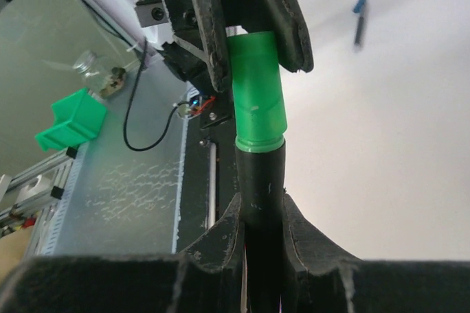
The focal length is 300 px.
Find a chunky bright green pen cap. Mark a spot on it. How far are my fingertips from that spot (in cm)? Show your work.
Where the fingertips would meet: at (265, 198), depth ≈ 14.9 cm
Chunky bright green pen cap: at (258, 99), depth ≈ 8.3 cm
Forward = object depth - fingertip depth = 8.3 - 14.9 = -6.6 cm
Right of the fingertips ≈ -0.1 cm
Down from the fingertips ≈ -3.5 cm
Distance = √(forward² + right² + down²) = √((-6.6)² + (-0.1)² + (-3.5)²) = 7.5 cm
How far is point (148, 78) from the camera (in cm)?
79.4
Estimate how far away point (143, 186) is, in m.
0.571
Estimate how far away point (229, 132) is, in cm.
53.1
